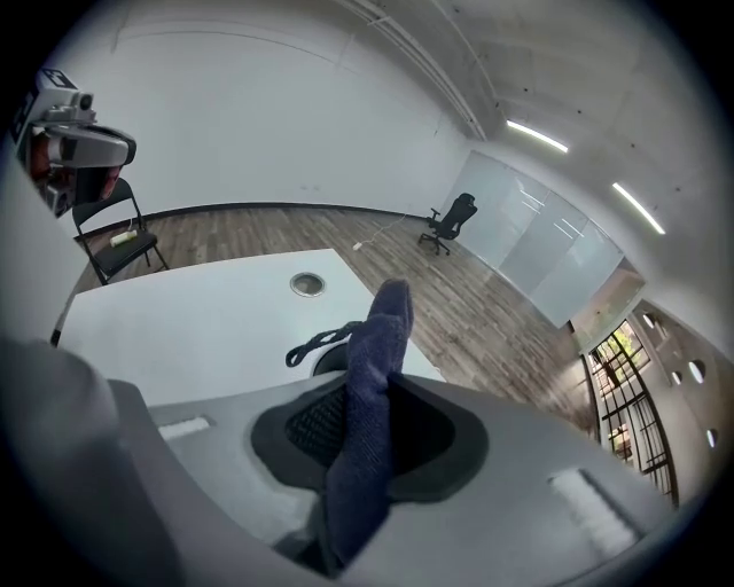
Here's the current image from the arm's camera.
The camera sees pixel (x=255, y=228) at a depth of 5 ft.
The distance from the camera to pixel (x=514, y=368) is 4 ft.
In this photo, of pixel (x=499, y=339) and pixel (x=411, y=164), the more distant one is pixel (x=411, y=164).
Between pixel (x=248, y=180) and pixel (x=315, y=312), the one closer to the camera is pixel (x=315, y=312).
